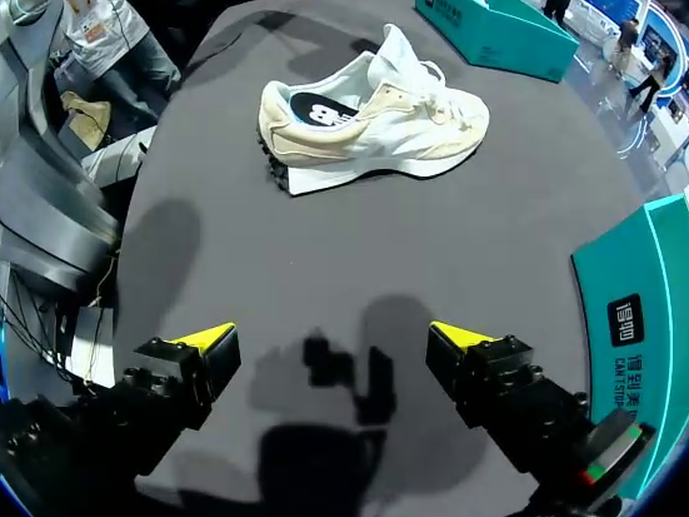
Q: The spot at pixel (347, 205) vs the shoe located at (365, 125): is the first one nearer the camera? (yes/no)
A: no
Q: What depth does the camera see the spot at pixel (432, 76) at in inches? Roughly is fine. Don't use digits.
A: nine inches
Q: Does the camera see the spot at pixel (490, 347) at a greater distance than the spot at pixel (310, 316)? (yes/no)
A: no
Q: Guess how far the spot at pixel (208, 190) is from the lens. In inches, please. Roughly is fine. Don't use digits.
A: twelve inches
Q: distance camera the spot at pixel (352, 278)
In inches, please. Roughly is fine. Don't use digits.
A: ten inches
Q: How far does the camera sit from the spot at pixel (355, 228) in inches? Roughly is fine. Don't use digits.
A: eleven inches
